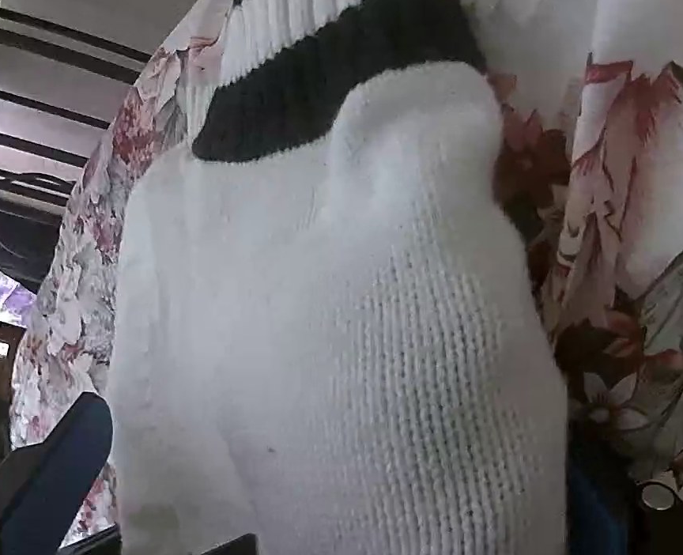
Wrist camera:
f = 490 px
<question>Would you say point column 636, row 201 is behind point column 521, row 212, depth-wise, from the camera's view? (yes/no)</question>
<answer>no</answer>
<question>Which object lies further away from the lens, point column 598, row 71 or point column 64, row 313?</question>
<answer>That's point column 64, row 313.</answer>
<question>depth of point column 579, row 31
[centimetres]</question>
<answer>The camera is 8.6 cm from point column 579, row 31.</answer>
<question>Need the closer of point column 16, row 292 and point column 660, row 230 to the camera.</question>
<answer>It's point column 660, row 230.</answer>
<question>Next, the distance between point column 579, row 31 and point column 16, row 292. [centimetres]</question>
<answer>Around 173.3 cm, point to point.</answer>
<question>What is the direct line distance between point column 660, row 230 and point column 598, row 71? [centimetres]</question>
<answer>approx 3.3 cm</answer>
